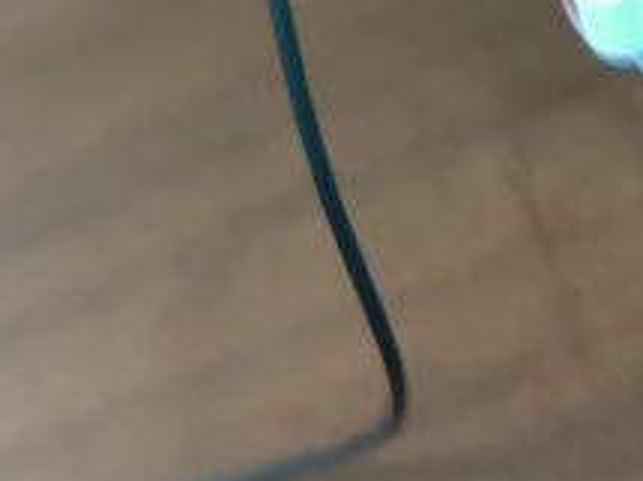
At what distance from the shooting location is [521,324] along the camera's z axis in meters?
0.26

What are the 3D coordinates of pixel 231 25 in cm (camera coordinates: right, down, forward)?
(-4.1, -9.8, 43.3)

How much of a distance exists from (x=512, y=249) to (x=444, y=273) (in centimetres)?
2.1

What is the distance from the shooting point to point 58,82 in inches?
18.31

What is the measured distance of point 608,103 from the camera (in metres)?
0.30

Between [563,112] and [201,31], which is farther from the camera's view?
[201,31]

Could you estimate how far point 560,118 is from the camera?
1.002 ft

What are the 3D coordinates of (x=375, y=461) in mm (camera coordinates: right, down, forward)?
(13, 55, 252)

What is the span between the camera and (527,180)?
0.963ft

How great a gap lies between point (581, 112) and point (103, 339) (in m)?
0.17

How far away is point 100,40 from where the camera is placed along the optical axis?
477 mm

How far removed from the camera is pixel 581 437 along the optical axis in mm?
233

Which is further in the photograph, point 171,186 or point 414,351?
point 171,186

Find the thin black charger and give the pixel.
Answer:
[312, 112]

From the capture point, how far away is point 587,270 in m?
0.26

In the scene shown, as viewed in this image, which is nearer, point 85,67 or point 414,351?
point 414,351

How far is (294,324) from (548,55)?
0.13 metres

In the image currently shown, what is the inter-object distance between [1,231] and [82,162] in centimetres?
4.3
